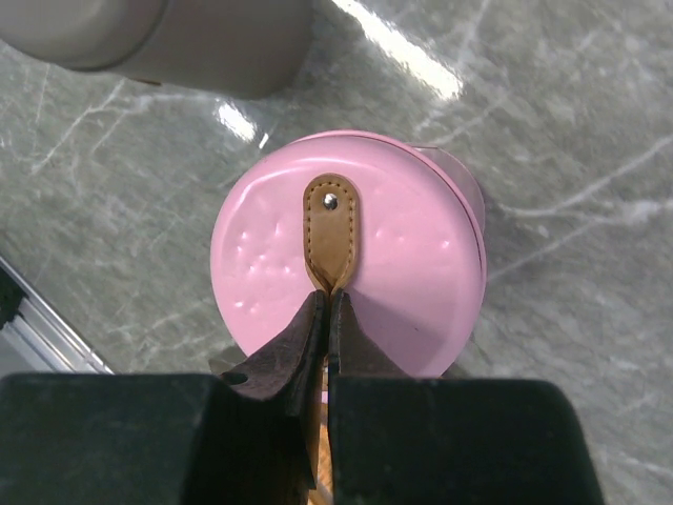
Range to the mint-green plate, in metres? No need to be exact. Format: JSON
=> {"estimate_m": null}
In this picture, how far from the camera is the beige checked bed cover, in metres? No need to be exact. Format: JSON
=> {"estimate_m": null}
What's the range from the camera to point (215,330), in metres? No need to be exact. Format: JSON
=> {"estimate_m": 0.38}
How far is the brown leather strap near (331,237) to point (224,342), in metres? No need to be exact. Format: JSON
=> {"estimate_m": 0.28}
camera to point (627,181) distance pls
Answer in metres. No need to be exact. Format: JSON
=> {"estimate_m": 0.25}
